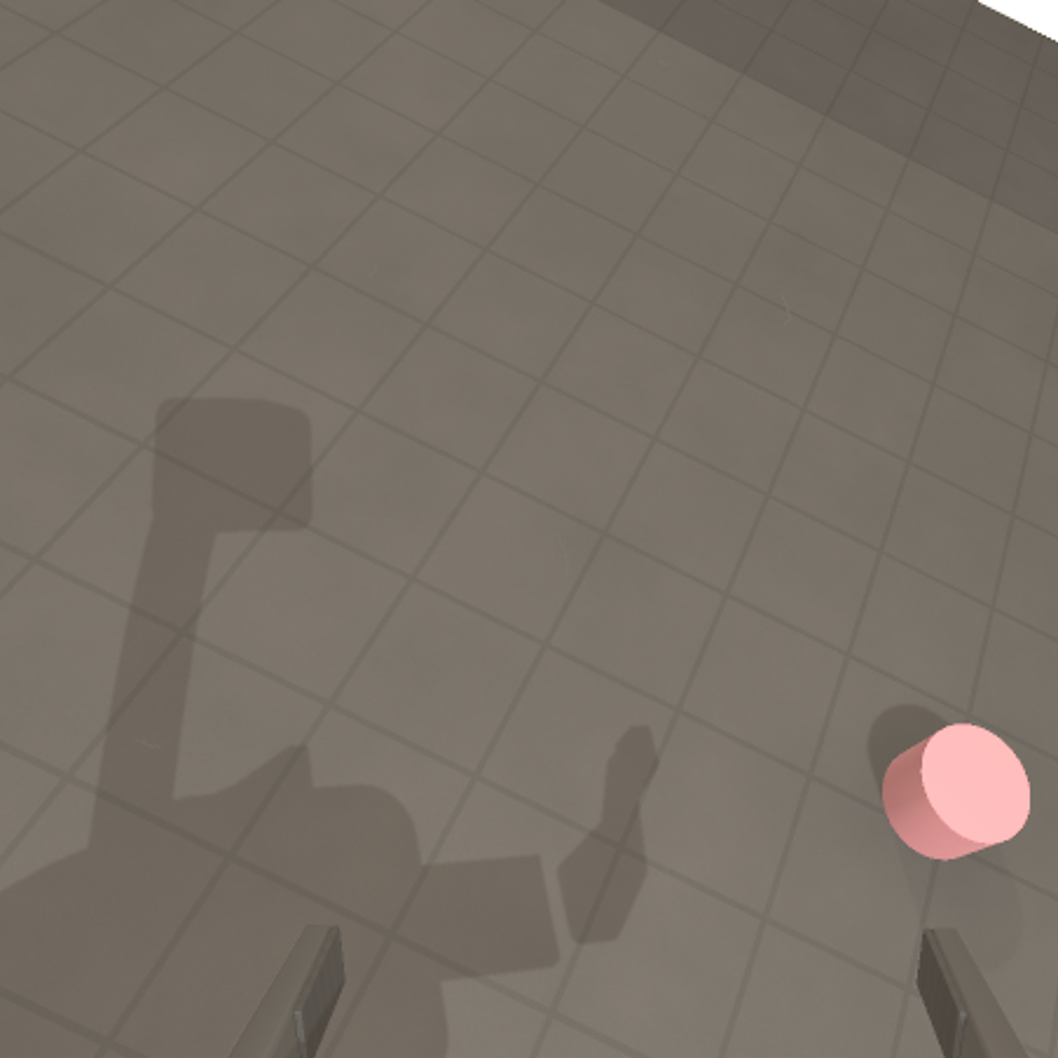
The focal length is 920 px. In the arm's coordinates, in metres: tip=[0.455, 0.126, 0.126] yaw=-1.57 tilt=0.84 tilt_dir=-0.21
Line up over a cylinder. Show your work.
Cylinder: at (956, 792)
Going straight down, the gripper lands at: (538, 995)
Offset right in the image ~ 0.104 m
Offset up in the image ~ 0.049 m
Image right, in the arm's axes = (cos(yaw), sin(yaw)) = (cos(-1.57), sin(-1.57)) = (0.001, -1.000)
Image up, in the arm's axes = (-sin(yaw), cos(yaw)) = (1.000, 0.001)
Move = offset right * image right + offset up * image up = 0.104 * (0.001, -1.000) + 0.049 * (1.000, 0.001) = (0.049, -0.104) m
Target = tip + move = (0.455, 0.126) + (0.049, -0.104) = (0.504, 0.022) m
Length of the move = sqrt(0.049**2 + (-0.104)**2) = 0.115 m
Lined up before moving (within 0.02 m)? 0.115 >= 0.02, so no
